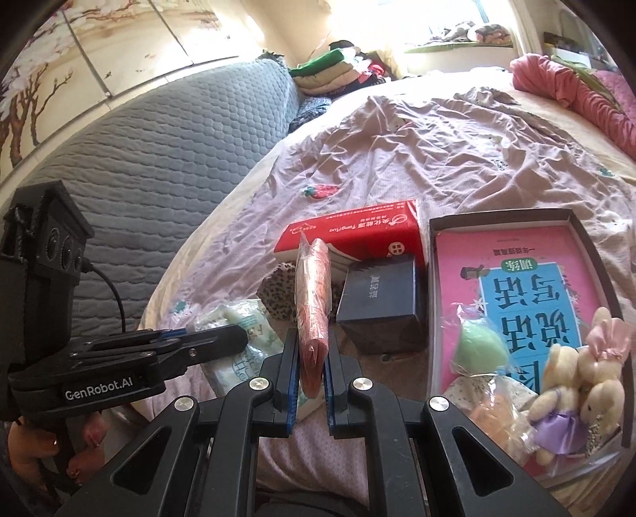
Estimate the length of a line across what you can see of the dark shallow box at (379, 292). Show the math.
Physical size ≈ 9.6 cm
Endpoints: (378, 259), (382, 352)
Apparent size = sqrt((382 - 378)^2 + (352 - 259)^2) = 93 px
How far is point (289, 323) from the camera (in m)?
0.315
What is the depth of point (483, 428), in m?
0.104
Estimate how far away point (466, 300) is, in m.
0.222
